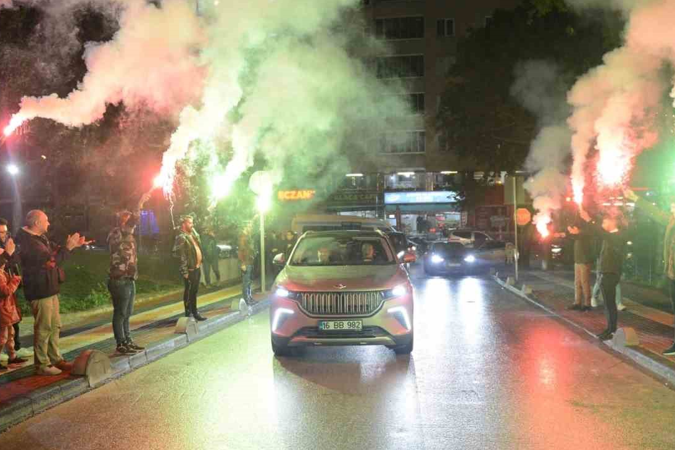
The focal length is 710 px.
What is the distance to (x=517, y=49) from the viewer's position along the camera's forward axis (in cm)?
3214

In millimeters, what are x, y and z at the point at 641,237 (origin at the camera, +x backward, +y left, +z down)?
(-21654, -9218, 401)

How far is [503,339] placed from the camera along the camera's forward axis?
11.6 metres

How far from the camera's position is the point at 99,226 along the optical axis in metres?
46.7

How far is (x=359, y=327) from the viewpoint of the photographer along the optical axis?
30.7 ft

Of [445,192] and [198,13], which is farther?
[445,192]

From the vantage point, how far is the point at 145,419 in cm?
686

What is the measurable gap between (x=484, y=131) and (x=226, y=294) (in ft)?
61.2

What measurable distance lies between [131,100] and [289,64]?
391 inches

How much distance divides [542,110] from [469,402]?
26532mm

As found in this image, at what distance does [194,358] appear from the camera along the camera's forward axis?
10.3 meters

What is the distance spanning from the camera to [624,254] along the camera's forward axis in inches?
449

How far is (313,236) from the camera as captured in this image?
11.2 m

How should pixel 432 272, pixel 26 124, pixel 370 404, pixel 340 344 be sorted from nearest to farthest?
pixel 370 404 → pixel 340 344 → pixel 26 124 → pixel 432 272

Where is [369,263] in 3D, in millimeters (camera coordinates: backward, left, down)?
(-10579, -471, 581)

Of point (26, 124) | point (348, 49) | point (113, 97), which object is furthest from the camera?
point (348, 49)

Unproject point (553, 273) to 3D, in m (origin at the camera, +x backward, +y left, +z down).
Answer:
(-27.36, -8.28, 1.86)

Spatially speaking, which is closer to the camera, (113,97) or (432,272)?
(113,97)

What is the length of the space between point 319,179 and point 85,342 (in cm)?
4222

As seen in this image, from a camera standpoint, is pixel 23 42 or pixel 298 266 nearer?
pixel 298 266

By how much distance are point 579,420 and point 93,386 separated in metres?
5.45

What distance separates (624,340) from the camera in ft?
32.9

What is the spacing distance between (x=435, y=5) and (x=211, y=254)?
42.6m
